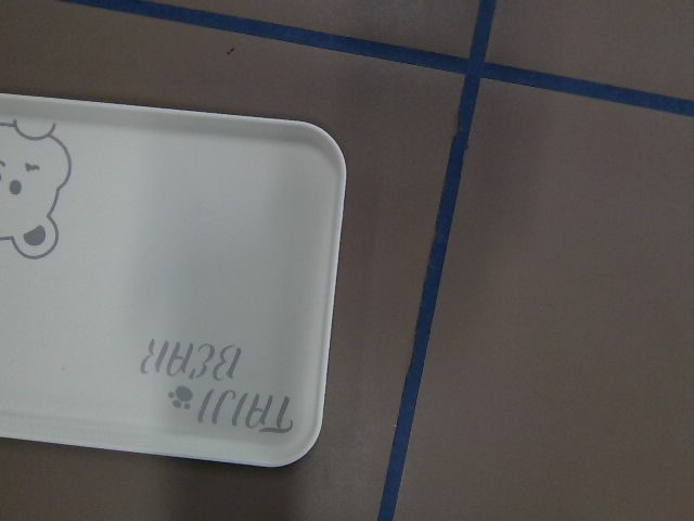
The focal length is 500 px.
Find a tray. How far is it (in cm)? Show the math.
Location: (169, 238)
Opposite edges: (143, 452), (175, 111)
Apparent size = sqrt((175 - 143)**2 + (452 - 111)**2) = 342 px
True size ~ 22.7 cm
Distance = focal length * true size / apparent size = 500 * 22.7 / 342 = 33.2 cm
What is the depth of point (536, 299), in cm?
33.2
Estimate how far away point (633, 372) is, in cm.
33.3
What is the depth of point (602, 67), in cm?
32.6
